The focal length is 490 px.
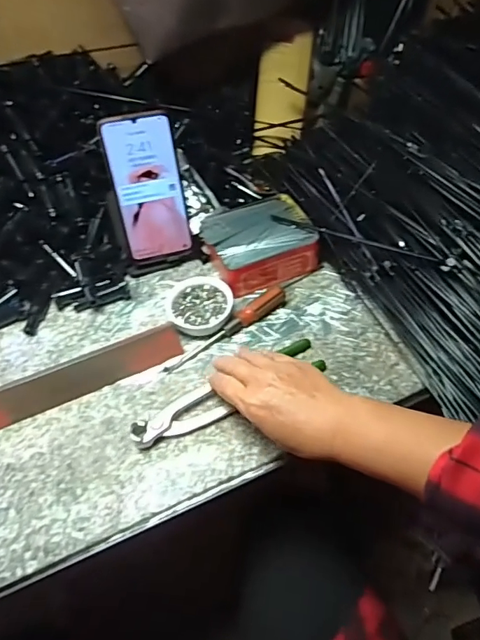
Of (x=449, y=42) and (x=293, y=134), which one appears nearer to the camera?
(x=449, y=42)

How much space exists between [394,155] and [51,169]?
0.422m

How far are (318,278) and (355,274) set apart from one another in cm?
5.1

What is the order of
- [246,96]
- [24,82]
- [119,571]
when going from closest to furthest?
[24,82] → [246,96] → [119,571]

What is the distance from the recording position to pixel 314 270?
60.0 cm

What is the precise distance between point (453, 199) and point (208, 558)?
0.783 meters

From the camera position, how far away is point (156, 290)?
1.980 ft

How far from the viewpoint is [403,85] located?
0.574 metres

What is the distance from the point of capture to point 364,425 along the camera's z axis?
37.5 centimetres

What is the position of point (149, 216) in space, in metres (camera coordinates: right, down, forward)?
(-0.105, -0.124, 0.579)

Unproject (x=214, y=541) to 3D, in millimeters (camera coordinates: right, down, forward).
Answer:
(-45, 423, 969)

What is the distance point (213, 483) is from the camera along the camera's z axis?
1.485 ft

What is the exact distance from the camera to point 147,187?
55.8cm

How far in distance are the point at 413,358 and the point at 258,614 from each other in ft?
1.275

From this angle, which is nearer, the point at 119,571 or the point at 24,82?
the point at 24,82

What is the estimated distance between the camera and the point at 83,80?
2.166 feet

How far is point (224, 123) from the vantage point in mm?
758

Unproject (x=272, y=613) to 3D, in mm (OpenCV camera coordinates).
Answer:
(44, 372, 642)

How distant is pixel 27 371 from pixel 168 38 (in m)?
0.443

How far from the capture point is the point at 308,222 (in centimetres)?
58.6

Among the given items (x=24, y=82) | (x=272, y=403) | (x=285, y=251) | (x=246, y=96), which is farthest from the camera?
(x=246, y=96)

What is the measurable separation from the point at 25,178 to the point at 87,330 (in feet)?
0.685

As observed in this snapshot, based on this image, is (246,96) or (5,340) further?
(246,96)
